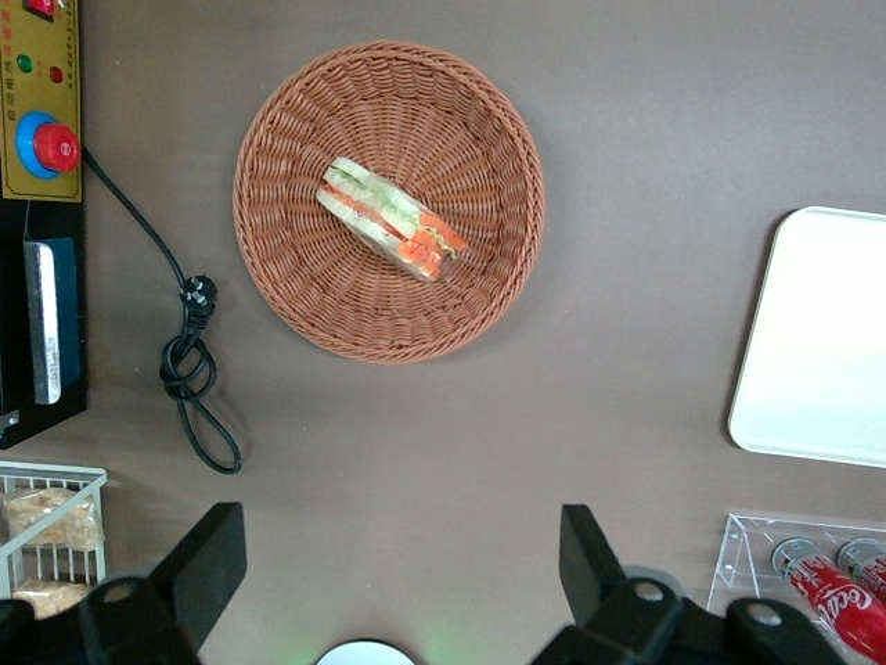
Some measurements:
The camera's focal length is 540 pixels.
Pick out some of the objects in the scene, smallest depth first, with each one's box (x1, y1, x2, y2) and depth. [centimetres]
- wrapped sandwich: [317, 157, 467, 281]; 45.0 cm
- red soda bottle: [772, 539, 886, 665]; 51.6 cm
- brown wicker basket: [234, 42, 544, 363]; 52.2 cm
- white rectangular tray: [728, 208, 886, 467]; 57.8 cm
- black power cable: [83, 148, 242, 475]; 59.5 cm
- packaged bread: [3, 488, 104, 551]; 60.9 cm
- clear plastic bin: [707, 514, 886, 665]; 63.1 cm
- white plastic basket: [0, 461, 107, 598]; 64.8 cm

